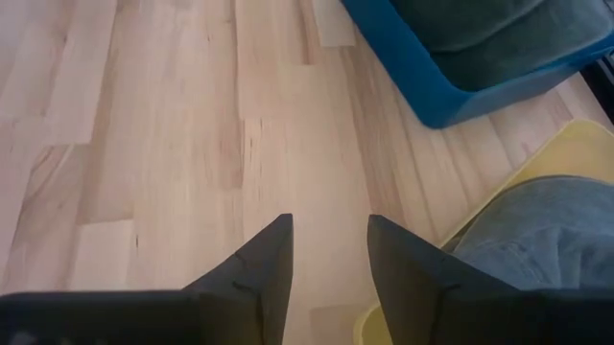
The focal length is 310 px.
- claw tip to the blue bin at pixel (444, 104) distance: 21.4 centimeters
